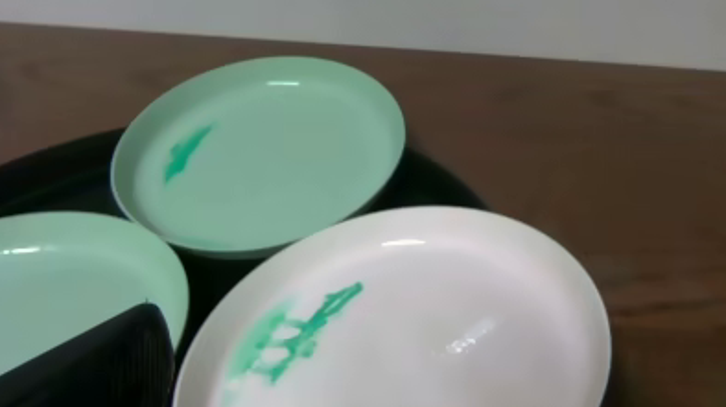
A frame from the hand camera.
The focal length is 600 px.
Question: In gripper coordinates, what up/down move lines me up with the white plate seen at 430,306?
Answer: 12.8 cm down

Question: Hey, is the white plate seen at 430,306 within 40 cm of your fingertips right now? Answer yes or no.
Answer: yes

